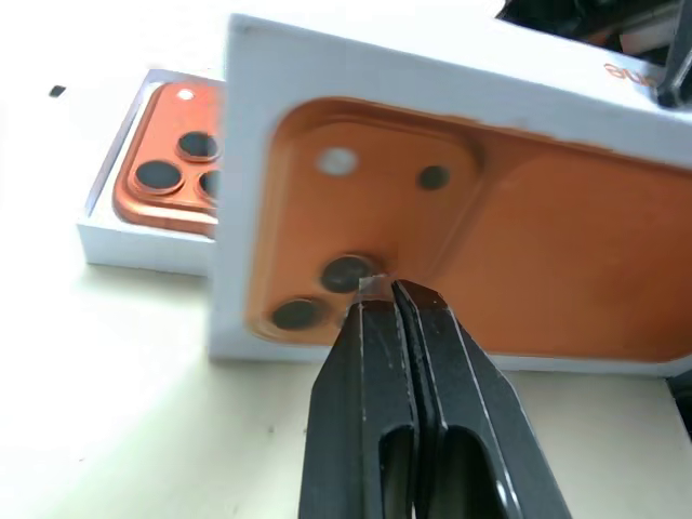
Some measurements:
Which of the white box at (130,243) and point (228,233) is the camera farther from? My answer is the white box at (130,243).
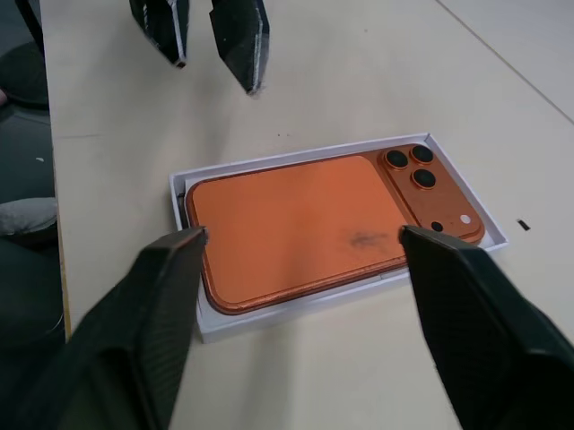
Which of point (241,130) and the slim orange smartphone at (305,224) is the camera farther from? My answer is point (241,130).
